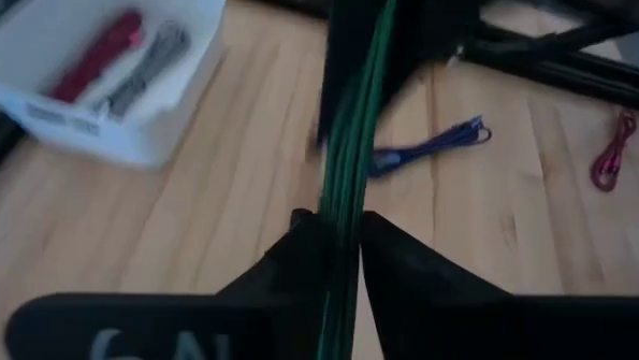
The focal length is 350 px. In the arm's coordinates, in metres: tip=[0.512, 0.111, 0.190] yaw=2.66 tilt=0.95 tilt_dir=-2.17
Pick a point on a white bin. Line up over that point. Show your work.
White bin: at (32, 46)
Going straight down, the gripper lands at: (348, 230)
Offset right in the picture ≈ -0.229 m
Offset up in the picture ≈ 0.199 m
Picture right, in the arm's axes = (cos(yaw), sin(yaw)) = (cos(2.66), sin(2.66)) = (-0.886, 0.463)
Picture up, in the arm's axes = (-sin(yaw), cos(yaw)) = (-0.463, -0.886)
Move = offset right · picture right + offset up · picture up = -0.229 · (-0.886, 0.463) + 0.199 · (-0.463, -0.886) = (0.111, -0.282) m
New position = tip + move = (0.512, 0.111) + (0.111, -0.282) = (0.623, -0.171) m
Length of the move = √(0.111² + (-0.282)²) = 0.303 m
Lined up before the move (within 0.02 m)? 0.303 ≥ 0.02, so no
